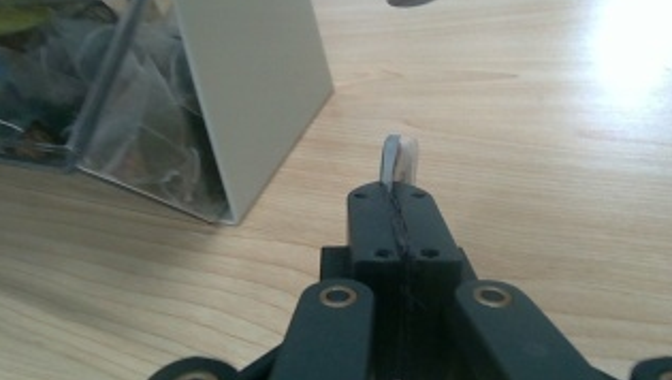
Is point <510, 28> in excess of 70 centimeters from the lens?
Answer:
No
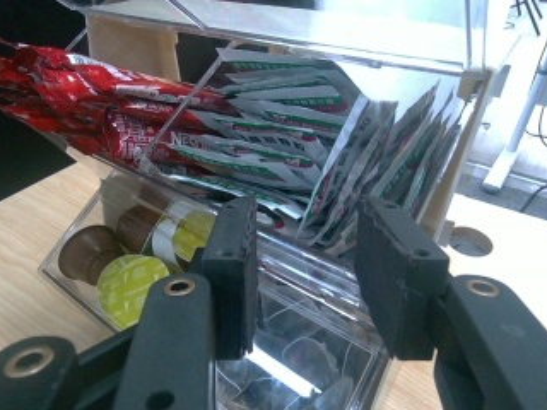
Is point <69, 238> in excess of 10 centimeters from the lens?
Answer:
Yes
